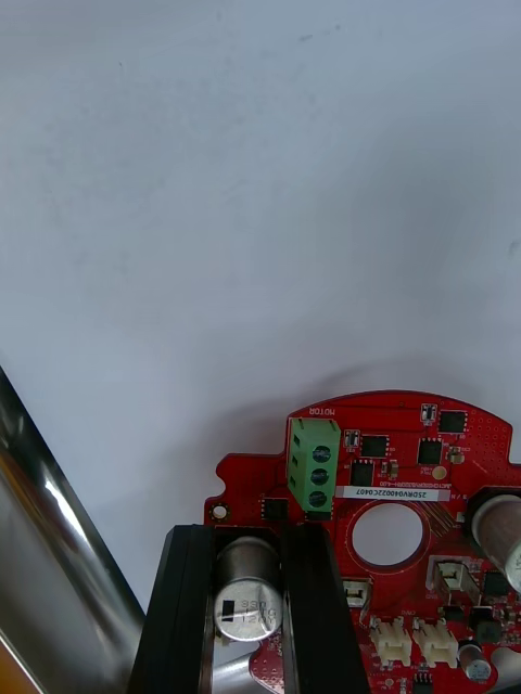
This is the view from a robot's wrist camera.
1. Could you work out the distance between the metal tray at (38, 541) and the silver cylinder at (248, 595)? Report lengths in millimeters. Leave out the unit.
75
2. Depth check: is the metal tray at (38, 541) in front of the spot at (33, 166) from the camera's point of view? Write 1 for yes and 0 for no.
0
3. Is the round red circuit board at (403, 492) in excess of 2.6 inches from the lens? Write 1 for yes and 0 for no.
1
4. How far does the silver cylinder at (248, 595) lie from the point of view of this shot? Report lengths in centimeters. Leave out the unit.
8.9
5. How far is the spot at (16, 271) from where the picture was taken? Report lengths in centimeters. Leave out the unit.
10.7
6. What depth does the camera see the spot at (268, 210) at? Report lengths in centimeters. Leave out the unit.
10.8
